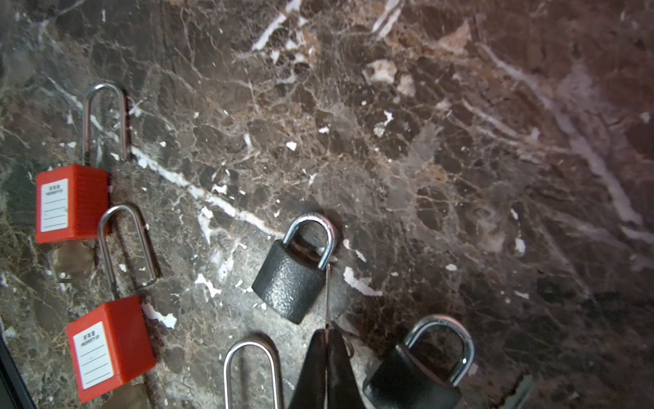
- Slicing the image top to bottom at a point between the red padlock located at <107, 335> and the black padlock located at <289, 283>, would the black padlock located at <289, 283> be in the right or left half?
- right
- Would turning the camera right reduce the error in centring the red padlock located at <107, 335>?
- no
